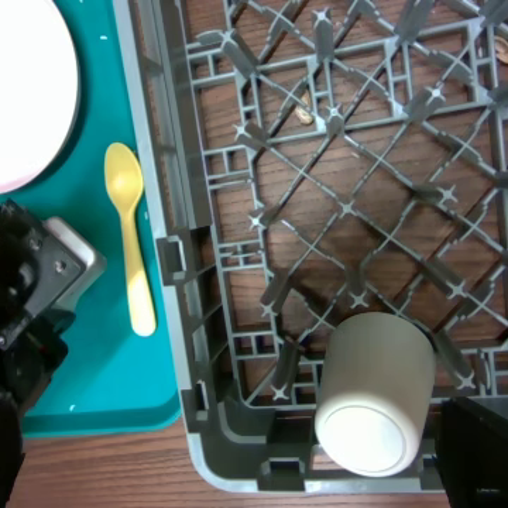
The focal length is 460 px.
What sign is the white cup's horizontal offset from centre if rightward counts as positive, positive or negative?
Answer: positive
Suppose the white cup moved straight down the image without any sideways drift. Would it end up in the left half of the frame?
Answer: no
